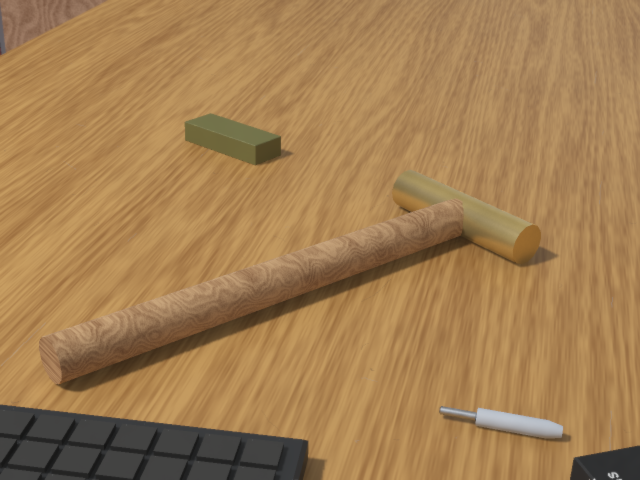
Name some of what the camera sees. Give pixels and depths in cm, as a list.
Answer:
- plug [508,422]: 46.9 cm
- hammer [290,276]: 56.5 cm

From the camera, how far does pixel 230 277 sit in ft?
1.806

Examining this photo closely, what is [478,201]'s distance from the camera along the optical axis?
65.1cm

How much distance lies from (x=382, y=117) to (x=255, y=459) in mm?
500

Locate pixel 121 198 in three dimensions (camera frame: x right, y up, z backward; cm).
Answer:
(-14.0, 2.9, -70.4)

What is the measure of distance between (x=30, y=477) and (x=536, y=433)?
0.228 meters

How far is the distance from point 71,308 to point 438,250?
234mm

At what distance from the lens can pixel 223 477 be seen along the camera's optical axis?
41.3cm

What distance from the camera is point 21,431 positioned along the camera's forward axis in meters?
0.436

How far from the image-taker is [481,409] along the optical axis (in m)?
0.475

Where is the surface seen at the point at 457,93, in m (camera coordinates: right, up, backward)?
(0.130, 0.139, -0.942)

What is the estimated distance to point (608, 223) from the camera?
68.9 cm

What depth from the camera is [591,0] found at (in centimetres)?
131.9

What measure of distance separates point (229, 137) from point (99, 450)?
15.26 inches

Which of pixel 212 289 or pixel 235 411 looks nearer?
pixel 235 411

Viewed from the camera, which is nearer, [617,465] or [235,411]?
[617,465]

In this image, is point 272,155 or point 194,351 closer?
point 194,351

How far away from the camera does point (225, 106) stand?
0.889 meters
